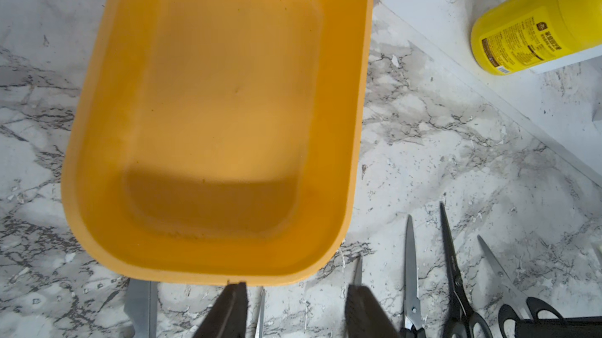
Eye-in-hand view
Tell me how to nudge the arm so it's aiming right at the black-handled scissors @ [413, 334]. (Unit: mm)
Right: 116 millimetres, down: 197 millimetres
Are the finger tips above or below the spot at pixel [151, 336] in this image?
Above
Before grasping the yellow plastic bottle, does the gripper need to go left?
No
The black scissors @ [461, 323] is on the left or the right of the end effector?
Right
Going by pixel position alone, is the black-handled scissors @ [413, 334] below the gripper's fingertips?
Yes
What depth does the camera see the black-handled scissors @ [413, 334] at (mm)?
275 millimetres
